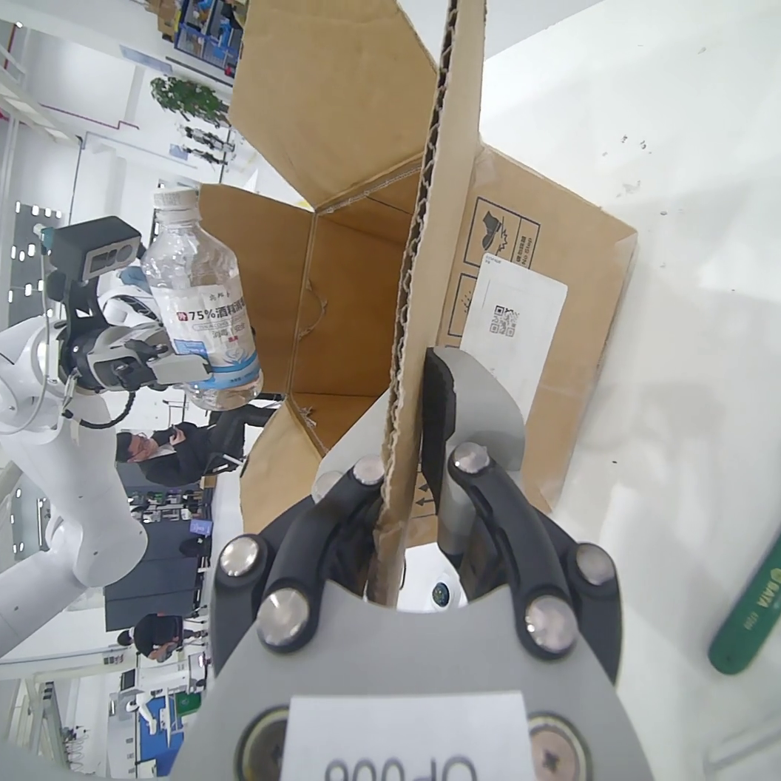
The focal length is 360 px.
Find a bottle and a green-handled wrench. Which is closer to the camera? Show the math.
Bottle: at (190, 272), depth ≈ 25.9 cm
Green-handled wrench: at (736, 643), depth ≈ 18.2 cm
Compare the depths: 18.2 < 25.9
Closer to the camera: green-handled wrench
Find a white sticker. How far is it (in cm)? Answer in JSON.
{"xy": [515, 305], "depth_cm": 18.8}
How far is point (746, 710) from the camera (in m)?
0.18
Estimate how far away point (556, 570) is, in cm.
6.3
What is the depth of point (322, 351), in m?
0.41
